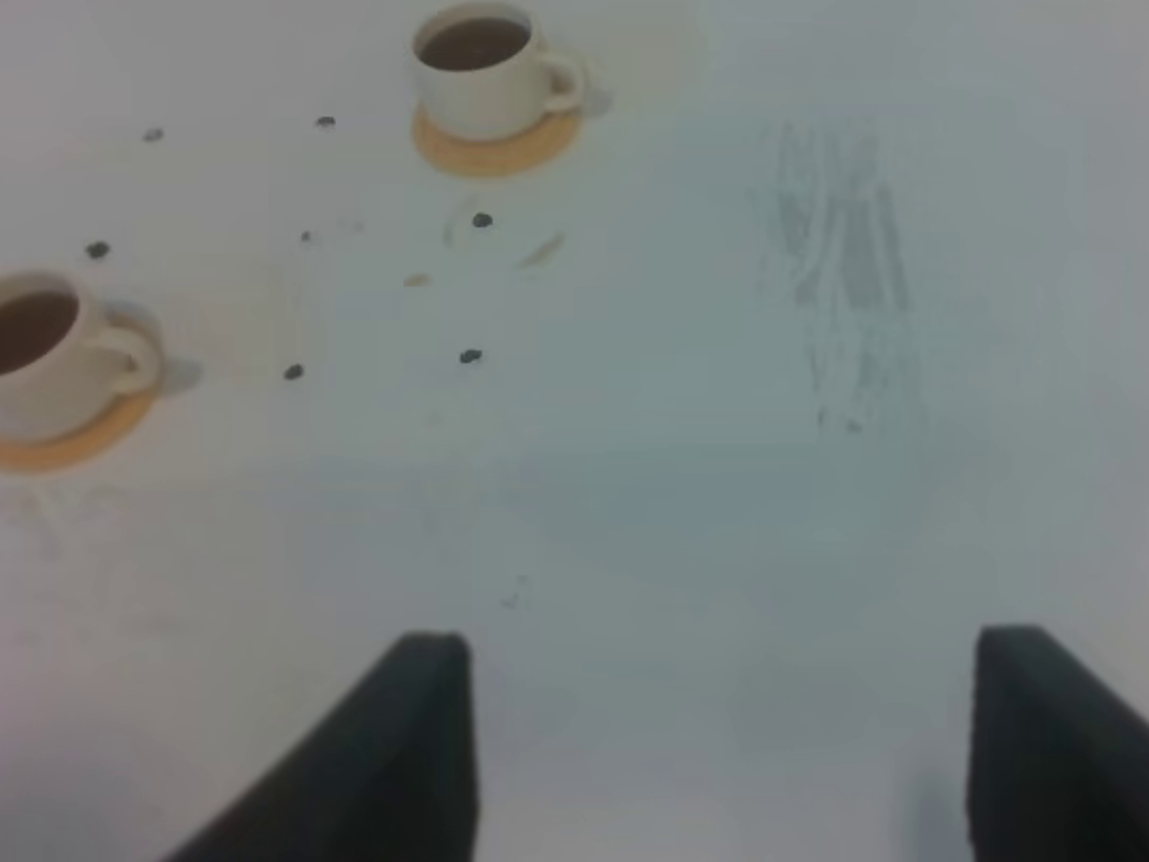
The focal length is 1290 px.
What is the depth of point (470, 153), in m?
0.543
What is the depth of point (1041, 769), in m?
0.099
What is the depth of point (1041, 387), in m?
0.446
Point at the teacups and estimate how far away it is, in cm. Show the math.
Pixel: (49, 357)
Edge pixels: (79, 289), (79, 432)
Span in pixels = 432 - 289 = 143 px
Physical span ≈ 5.0 cm
Depth = focal length * physical span / span in pixels = 1290 * 5.0 / 143 = 45.1 cm
